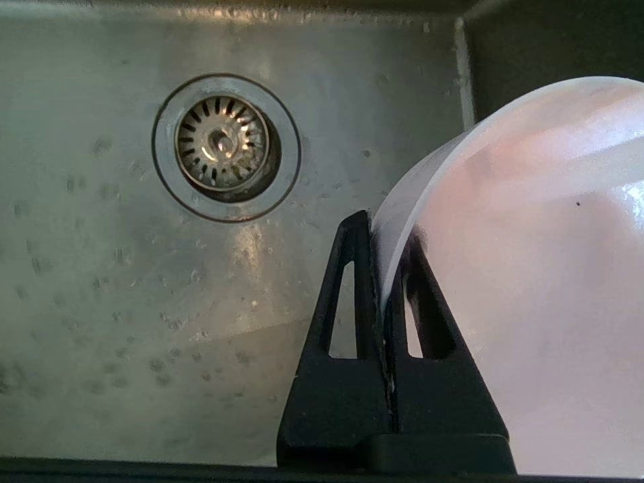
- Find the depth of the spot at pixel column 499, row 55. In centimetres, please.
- 38.5 centimetres
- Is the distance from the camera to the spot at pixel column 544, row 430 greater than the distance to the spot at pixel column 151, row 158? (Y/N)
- N
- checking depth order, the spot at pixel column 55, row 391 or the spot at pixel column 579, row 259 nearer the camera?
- the spot at pixel column 579, row 259
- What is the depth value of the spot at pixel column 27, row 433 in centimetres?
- 30.6 centimetres
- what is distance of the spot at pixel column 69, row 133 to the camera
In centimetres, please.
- 30.9 centimetres
